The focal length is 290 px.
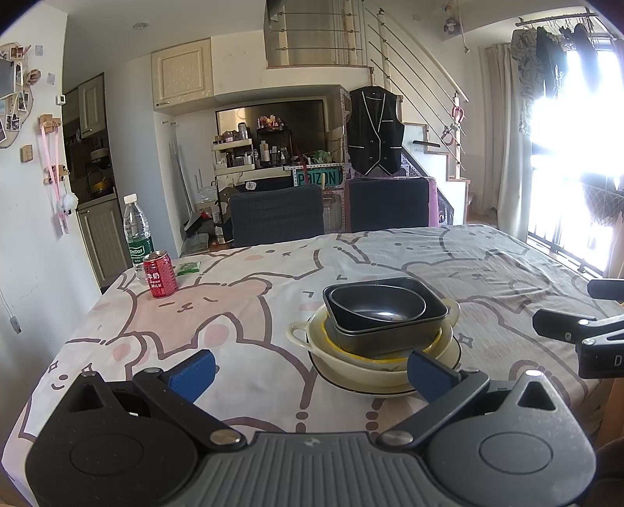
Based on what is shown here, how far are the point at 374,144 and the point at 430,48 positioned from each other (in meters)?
1.522

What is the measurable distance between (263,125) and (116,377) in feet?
7.111

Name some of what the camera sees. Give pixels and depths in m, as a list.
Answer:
- stacked dishes (380, 332): 0.292 m

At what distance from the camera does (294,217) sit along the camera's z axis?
1186 millimetres

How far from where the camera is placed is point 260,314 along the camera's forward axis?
507 millimetres

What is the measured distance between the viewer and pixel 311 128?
236.8 cm

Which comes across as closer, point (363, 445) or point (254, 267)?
point (363, 445)

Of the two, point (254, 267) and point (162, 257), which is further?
point (254, 267)

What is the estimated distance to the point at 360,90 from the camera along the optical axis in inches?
71.65

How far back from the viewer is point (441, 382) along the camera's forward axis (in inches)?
4.11

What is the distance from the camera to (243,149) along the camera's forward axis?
6.950ft

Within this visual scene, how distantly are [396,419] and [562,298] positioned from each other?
48.3cm

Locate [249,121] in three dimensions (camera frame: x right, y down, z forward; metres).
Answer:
(-0.537, -1.432, 2.222)

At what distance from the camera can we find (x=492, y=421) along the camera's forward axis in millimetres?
59

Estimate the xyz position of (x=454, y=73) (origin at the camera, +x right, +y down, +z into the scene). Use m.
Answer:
(1.503, -2.219, 2.186)

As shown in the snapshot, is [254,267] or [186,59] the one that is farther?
[186,59]

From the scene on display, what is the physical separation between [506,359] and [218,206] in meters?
2.298

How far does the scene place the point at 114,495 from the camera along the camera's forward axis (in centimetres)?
3.5
